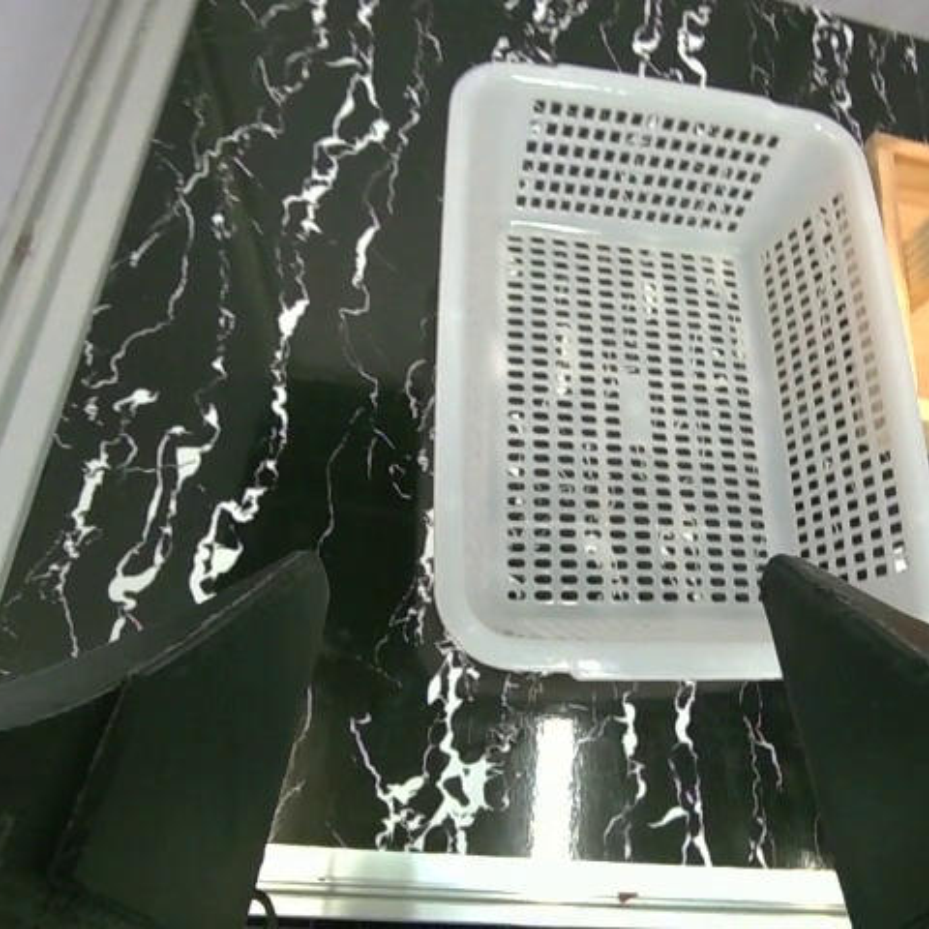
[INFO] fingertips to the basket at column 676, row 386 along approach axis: 0.30 m.
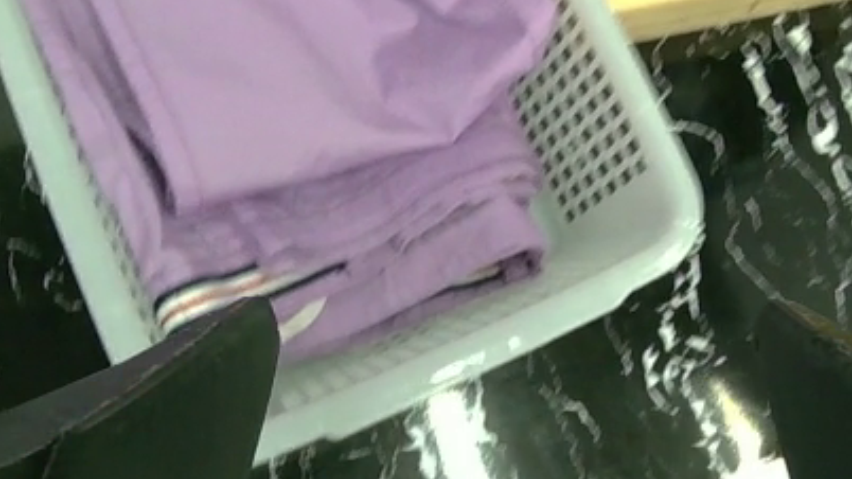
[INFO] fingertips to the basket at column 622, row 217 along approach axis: 0.19 m.
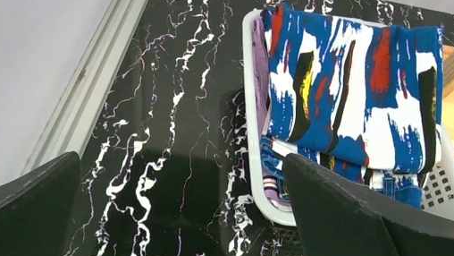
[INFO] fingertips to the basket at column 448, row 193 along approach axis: 0.12 m.
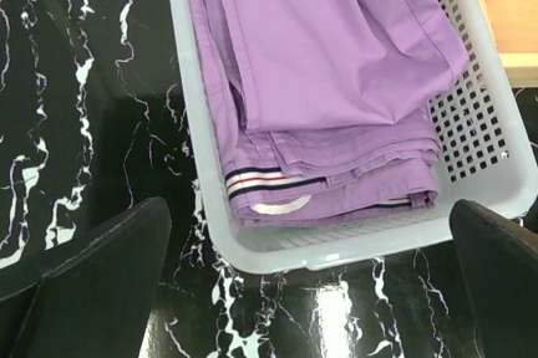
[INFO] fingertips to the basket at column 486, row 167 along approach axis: 0.18 m.
